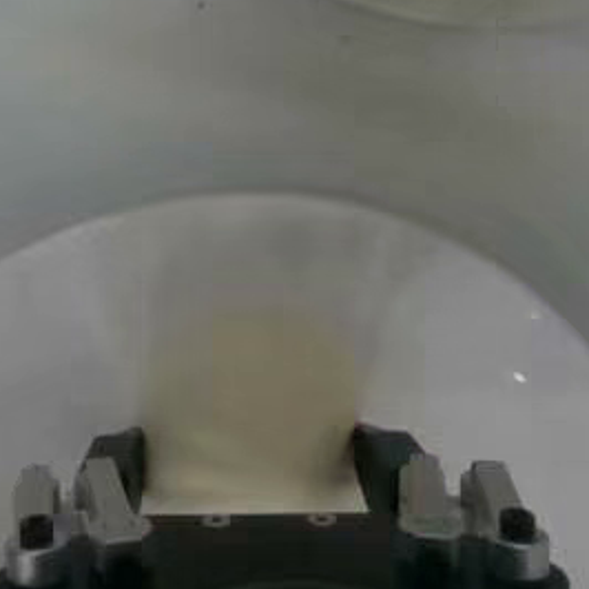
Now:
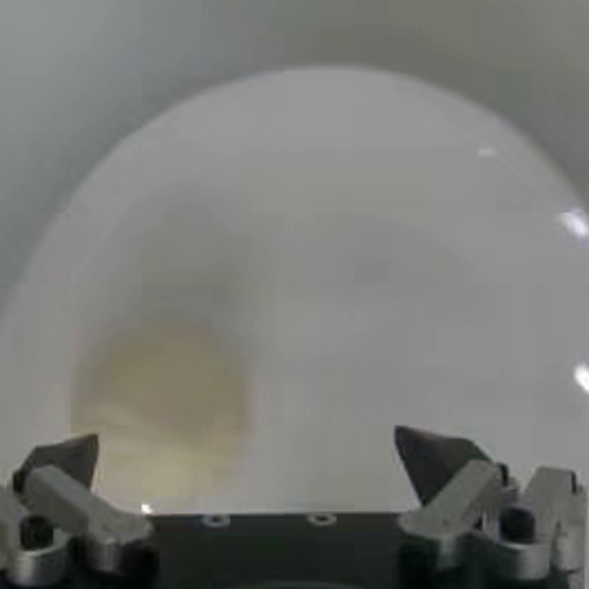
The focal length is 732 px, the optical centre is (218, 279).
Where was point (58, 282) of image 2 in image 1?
out of view
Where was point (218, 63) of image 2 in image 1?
[89, 182]
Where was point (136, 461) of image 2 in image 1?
out of view
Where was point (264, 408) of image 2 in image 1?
out of view
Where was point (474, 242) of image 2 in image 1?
[460, 433]
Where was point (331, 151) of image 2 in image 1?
[250, 311]
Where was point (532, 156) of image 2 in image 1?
[542, 316]
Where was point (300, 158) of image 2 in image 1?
[204, 321]
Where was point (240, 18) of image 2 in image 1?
[122, 119]
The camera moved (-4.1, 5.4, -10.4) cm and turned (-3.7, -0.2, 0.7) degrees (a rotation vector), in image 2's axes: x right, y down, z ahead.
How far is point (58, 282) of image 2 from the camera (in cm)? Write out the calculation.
In image 1: out of view, so can't triangulate
Depth by eye ≈ 31.5 cm
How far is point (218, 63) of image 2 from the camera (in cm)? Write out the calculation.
In image 1: (89, 182)
Lens distortion: small
With the camera's turn undone = (89, 182) rotated by (3.7, 0.2, -0.7) degrees = (89, 135)
Shift in x = 89 − 218 = -129 px
Pixels from centre = 89 − 218 = -129 px
Depth = (focal length × move right − pixels from centre × move ahead) / shift = (732 × (-4.1) − (-129) × (-10.4)) / (-129) = (-3001.2 − 1341.6) / (-129) = -4342.8 / (-129) = 33.7 cm
